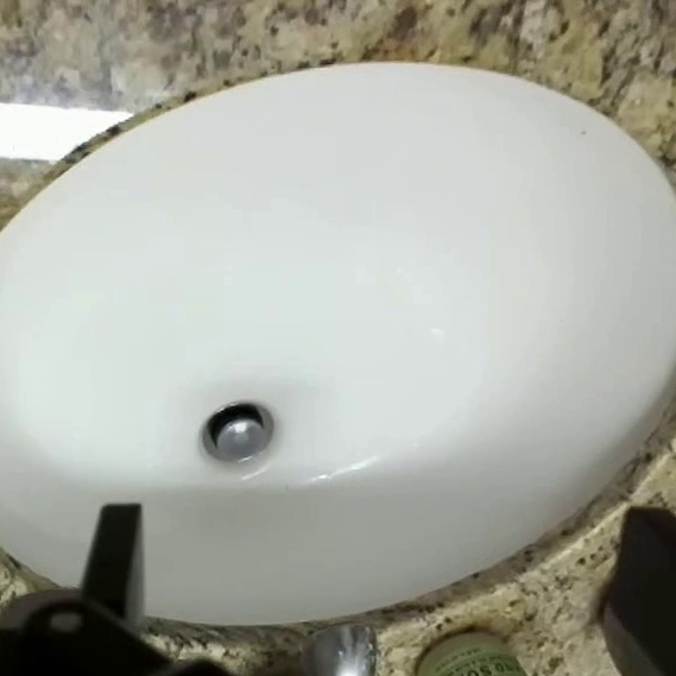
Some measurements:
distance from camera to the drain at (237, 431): 42.9 centimeters
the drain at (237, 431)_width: 3.5 centimeters
